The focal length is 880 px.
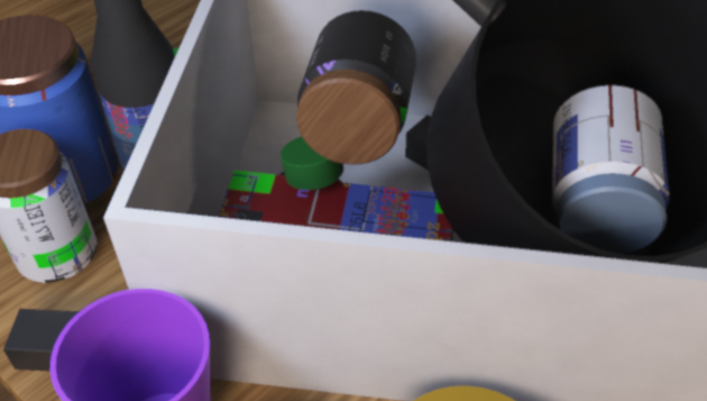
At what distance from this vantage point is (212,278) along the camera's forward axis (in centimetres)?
53.8

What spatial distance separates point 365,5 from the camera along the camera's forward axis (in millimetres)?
725

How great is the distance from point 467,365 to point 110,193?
1.155 ft

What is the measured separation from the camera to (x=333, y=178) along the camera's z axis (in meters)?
0.62

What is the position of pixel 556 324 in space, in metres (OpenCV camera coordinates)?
(0.122, 0.074, 0.521)

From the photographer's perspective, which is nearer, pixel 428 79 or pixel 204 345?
pixel 204 345

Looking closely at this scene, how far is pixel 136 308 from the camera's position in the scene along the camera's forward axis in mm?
561

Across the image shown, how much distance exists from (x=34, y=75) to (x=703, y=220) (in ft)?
1.56

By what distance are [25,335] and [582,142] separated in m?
0.41

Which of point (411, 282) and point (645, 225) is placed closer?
point (411, 282)

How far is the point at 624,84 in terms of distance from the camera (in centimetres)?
65.9

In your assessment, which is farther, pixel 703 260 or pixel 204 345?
pixel 703 260

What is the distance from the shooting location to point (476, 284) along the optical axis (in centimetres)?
50.4

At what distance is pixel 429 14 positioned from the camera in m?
0.72

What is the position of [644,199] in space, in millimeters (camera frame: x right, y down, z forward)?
(178, -1, 529)

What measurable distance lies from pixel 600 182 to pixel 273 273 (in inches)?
8.16

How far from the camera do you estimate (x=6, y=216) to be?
2.057 feet
